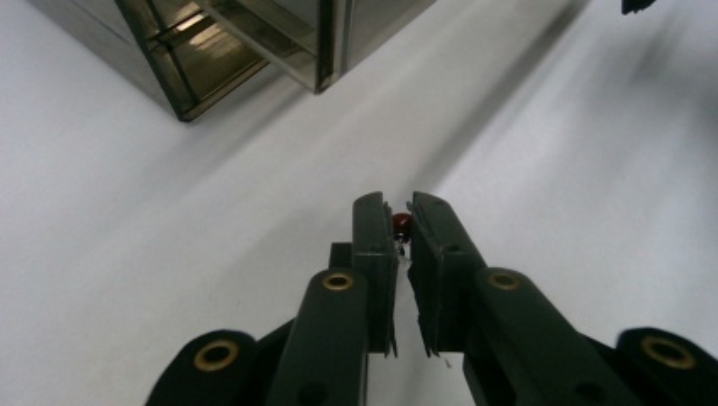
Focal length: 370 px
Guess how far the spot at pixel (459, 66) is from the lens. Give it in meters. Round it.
About 0.17 meters

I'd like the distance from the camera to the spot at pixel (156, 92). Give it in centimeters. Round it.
About 14 centimeters

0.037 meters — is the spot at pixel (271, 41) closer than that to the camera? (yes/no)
No

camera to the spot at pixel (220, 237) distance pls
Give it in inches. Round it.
About 5 inches

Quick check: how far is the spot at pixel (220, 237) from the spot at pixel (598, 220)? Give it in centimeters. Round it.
About 14 centimeters

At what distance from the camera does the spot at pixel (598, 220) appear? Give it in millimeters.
About 141 millimeters

